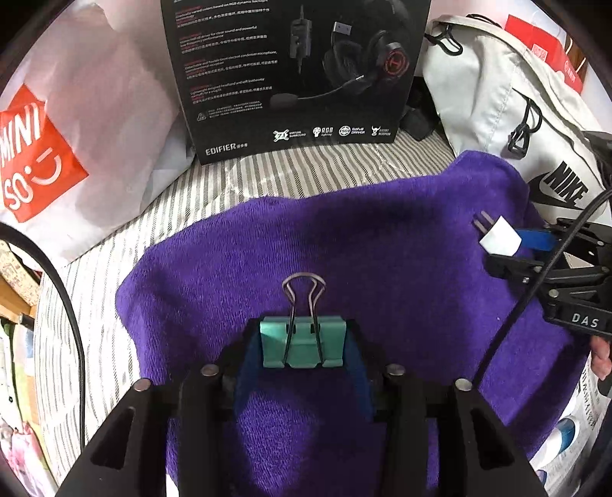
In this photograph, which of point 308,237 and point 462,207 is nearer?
point 308,237

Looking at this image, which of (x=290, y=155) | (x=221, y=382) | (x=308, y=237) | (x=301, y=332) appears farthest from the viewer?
(x=290, y=155)

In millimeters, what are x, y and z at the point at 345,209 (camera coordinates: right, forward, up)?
(25, 133, 33)

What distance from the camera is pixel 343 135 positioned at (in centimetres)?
20.8

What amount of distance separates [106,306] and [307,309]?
15.5 cm

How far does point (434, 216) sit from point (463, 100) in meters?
0.16

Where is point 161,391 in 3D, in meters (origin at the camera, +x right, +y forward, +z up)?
(-0.050, 0.064, -0.045)

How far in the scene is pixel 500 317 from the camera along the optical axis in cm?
12.7

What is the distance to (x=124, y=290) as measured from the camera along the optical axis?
105mm

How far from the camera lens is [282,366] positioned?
112 mm

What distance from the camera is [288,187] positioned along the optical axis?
0.19m

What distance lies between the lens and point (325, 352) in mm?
110

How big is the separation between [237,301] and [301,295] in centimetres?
3.6

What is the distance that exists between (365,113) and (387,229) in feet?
0.42

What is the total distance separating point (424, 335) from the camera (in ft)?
0.41

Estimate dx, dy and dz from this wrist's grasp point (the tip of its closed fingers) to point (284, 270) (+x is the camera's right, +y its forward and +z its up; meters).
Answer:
(-0.010, 0.006, 0.032)

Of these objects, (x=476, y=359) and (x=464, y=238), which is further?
(x=464, y=238)

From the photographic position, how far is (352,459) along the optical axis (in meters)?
0.09

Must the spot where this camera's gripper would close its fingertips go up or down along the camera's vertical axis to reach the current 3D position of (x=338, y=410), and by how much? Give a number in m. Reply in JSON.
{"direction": "down", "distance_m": 0.042}

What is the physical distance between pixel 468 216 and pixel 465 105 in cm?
13.3

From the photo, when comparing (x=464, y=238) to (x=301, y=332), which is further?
(x=464, y=238)

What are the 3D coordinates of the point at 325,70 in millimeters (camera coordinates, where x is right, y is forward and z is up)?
(18, 141, 158)

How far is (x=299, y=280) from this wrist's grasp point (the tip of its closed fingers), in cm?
2.7

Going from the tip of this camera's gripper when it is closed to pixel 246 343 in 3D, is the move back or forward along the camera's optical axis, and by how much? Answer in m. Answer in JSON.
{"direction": "back", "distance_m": 0.041}

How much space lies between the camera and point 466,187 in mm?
153

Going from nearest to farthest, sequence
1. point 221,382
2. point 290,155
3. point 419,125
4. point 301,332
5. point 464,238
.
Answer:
point 221,382, point 301,332, point 464,238, point 290,155, point 419,125

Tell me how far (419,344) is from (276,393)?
8.6 cm
